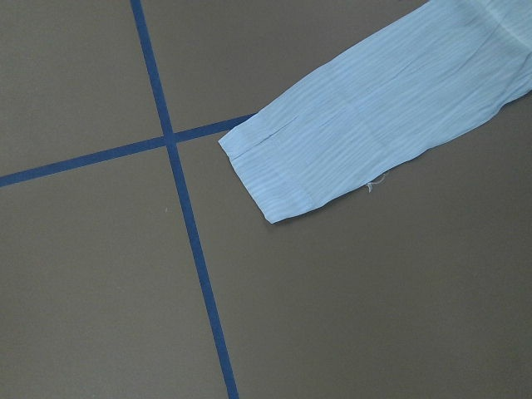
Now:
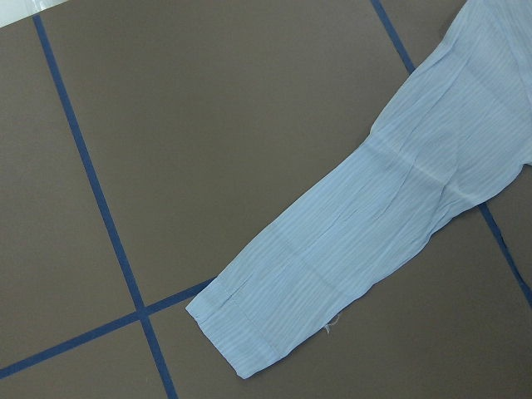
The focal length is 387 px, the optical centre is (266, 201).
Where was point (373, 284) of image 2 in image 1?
[428, 148]
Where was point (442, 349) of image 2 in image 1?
[488, 228]
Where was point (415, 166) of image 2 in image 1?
[501, 25]
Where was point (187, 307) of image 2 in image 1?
[220, 140]
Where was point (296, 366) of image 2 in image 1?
[329, 220]
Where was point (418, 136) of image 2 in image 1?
out of view
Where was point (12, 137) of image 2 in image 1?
out of view
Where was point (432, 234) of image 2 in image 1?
[504, 105]
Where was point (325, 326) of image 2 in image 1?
[367, 184]
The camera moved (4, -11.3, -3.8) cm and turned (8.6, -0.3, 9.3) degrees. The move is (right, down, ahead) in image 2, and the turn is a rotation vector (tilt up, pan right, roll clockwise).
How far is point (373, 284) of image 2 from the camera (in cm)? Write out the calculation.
Match in image 1: (428, 148)
Lens distortion: small
With the camera's turn undone = (428, 148) rotated by (-8.6, 0.3, -9.3) degrees = (422, 181)
Parallax in y = 181 - 284 = -103 px
Pixels from centre = 181 - 201 = -20 px
Depth = (focal length * move down - pixels from centre * move ahead) / parallax = (387 * (-11.3) - (-20) * (-3.8)) / (-103) = (-4373.1 - 76) / (-103) = -4449.1 / (-103) = 43.2 cm
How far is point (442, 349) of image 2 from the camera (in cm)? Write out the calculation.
Match in image 1: (488, 228)
Lens distortion: small
With the camera's turn undone = (488, 228) rotated by (-8.6, 0.3, -9.3) degrees = (500, 250)
Parallax in y = 250 - 349 = -99 px
Pixels from centre = 250 - 201 = 49 px
Depth = (focal length * move down - pixels from centre * move ahead) / parallax = (387 * (-11.3) - 49 * (-3.8)) / (-99) = (-4373.1 - (-186.2)) / (-99) = -4186.9 / (-99) = 42.3 cm
